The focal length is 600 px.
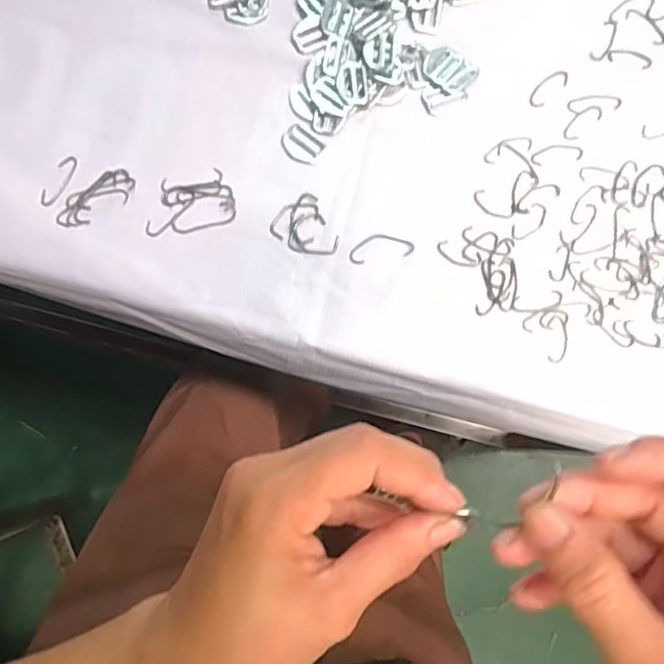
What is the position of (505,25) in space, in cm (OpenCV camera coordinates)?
(13.4, -23.5, 45.7)

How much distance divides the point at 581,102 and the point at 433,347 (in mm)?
219

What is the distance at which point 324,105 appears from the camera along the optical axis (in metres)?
0.438

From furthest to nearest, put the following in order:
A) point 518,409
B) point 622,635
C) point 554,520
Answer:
point 518,409, point 554,520, point 622,635

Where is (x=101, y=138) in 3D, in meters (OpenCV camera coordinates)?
(-0.169, -0.142, 0.437)

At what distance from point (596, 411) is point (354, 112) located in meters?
0.273

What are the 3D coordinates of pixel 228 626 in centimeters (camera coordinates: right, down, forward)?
(-3.4, 9.6, 19.5)

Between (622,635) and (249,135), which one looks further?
(249,135)

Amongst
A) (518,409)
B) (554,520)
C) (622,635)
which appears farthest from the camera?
(518,409)

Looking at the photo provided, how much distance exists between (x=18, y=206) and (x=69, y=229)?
0.131 feet

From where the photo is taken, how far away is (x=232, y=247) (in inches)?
16.63

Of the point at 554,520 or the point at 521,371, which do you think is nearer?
the point at 554,520

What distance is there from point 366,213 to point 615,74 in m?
0.219

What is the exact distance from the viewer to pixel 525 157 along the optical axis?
0.438m

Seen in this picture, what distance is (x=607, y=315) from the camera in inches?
16.41

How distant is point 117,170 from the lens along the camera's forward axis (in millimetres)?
430

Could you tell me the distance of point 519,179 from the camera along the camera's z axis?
0.434 meters

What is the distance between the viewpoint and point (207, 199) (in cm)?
42.8

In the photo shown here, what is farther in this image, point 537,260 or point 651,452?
point 537,260

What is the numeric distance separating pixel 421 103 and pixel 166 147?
0.192m

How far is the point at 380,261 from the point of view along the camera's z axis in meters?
0.422

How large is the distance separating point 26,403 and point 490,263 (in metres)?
1.055

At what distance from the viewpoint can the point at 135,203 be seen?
16.84 inches
